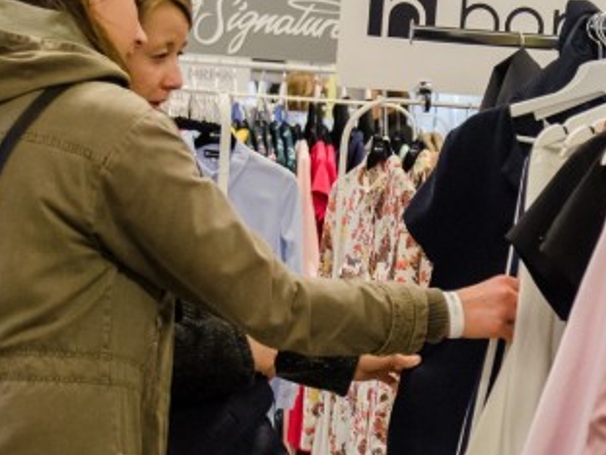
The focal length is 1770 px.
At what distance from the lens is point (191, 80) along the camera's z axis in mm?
6500

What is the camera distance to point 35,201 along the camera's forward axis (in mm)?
2255

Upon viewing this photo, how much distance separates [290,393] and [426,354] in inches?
88.5

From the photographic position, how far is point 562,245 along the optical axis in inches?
94.2

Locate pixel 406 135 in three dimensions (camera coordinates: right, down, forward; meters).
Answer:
(0.27, -0.24, 4.57)

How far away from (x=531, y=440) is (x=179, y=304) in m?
0.71

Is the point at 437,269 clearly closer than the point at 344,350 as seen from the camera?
No

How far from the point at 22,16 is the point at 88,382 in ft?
1.60

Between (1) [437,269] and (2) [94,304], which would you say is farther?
(1) [437,269]

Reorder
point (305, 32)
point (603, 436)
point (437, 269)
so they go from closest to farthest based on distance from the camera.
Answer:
point (603, 436)
point (437, 269)
point (305, 32)

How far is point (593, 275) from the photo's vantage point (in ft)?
7.53

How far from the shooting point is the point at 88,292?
228 centimetres

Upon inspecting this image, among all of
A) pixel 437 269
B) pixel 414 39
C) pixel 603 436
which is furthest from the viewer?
pixel 414 39

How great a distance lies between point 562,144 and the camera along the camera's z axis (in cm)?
266

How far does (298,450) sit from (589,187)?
329 centimetres

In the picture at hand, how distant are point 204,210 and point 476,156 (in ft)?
2.63

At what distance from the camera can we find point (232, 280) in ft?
7.57

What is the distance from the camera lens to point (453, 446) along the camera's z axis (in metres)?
3.07

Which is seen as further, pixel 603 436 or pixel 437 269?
pixel 437 269

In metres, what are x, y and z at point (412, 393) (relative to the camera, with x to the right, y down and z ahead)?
(0.19, 0.29, 3.12)

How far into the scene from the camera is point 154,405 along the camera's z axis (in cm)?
240

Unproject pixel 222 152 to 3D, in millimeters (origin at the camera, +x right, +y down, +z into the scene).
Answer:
(-210, -197, 4721)

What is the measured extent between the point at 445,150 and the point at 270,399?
0.51 metres
